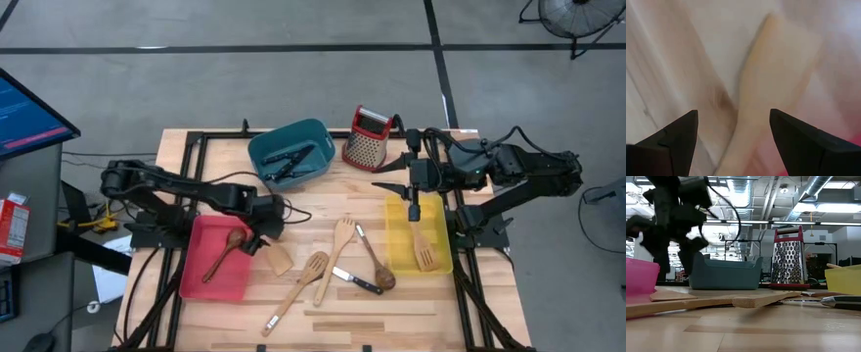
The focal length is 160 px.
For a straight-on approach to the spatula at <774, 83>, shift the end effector 42 mm right and 7 mm up.
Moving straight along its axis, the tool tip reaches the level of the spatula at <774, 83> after 53 mm.
